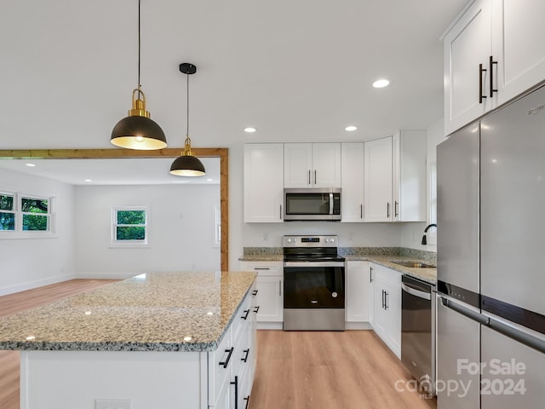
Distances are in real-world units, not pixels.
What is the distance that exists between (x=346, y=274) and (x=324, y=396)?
65.3 inches

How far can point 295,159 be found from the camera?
407 centimetres

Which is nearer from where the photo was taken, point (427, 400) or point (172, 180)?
point (427, 400)

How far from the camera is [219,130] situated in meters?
3.58

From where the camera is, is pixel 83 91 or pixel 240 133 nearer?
pixel 83 91

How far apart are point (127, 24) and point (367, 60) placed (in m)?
1.48

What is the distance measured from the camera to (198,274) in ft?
7.90

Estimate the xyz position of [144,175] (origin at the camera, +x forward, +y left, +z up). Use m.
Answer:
(6.73, 2.82, 0.65)

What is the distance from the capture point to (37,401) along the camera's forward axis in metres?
1.06

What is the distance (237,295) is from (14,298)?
20.5 feet

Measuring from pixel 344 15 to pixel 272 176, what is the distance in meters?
2.57

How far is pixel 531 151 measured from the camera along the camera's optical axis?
1.11 metres

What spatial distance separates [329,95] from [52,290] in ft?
23.4

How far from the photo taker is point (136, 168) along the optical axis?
19.6ft

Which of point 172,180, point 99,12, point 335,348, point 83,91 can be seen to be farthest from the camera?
point 172,180

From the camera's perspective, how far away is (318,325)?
373 cm

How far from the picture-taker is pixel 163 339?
1039 mm

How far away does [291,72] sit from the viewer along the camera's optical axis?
2209 mm

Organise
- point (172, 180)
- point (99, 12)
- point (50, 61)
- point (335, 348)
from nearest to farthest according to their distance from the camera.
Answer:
1. point (99, 12)
2. point (50, 61)
3. point (335, 348)
4. point (172, 180)

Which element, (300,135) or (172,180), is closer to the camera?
(300,135)

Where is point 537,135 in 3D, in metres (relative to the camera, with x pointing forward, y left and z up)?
(1.08, -0.94, 0.24)

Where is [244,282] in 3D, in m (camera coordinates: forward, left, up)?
(2.08, 0.19, -0.53)

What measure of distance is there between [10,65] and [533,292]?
3162 mm
